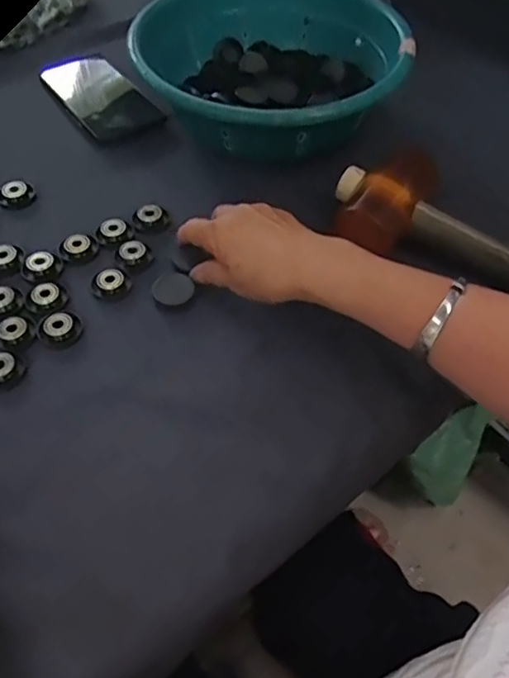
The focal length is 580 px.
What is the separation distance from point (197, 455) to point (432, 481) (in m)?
0.493

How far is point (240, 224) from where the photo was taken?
426mm

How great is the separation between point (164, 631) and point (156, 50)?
1.704ft

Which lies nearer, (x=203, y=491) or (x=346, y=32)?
(x=203, y=491)

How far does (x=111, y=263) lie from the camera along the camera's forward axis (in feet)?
1.613

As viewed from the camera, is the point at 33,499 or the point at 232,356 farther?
the point at 232,356

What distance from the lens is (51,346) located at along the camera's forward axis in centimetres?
44.5

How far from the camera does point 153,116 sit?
0.598m

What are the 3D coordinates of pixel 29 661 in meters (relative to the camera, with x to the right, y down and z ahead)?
(-0.120, 0.172, 0.312)

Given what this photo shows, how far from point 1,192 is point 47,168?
0.172 ft

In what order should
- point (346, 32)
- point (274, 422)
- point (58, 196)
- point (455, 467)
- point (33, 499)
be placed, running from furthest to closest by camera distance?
point (455, 467)
point (346, 32)
point (58, 196)
point (274, 422)
point (33, 499)

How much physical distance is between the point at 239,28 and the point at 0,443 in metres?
0.528

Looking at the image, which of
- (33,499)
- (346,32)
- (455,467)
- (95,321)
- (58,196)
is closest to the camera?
(33,499)

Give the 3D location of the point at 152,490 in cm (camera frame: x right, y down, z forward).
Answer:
(-6.5, 9.6, 37.1)

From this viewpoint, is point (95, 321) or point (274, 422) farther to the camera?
point (95, 321)

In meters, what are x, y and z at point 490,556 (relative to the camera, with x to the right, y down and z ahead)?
(0.336, 0.310, 0.829)

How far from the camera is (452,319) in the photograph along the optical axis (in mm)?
373

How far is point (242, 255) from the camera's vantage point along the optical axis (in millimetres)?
420

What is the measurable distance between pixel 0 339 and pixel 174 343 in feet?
0.433

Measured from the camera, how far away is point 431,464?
0.781 meters

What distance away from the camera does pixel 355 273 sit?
1.307ft

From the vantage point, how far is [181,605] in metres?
0.338
